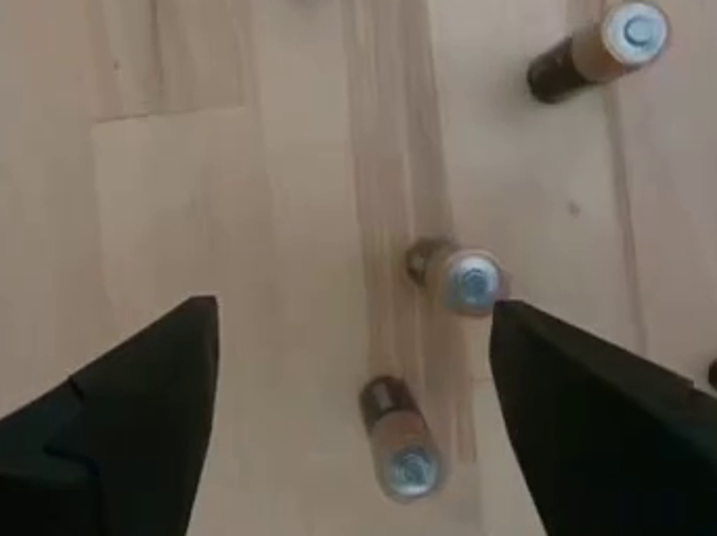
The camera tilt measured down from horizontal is 84°.
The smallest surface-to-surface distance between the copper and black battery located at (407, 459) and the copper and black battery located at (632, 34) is 77 mm.
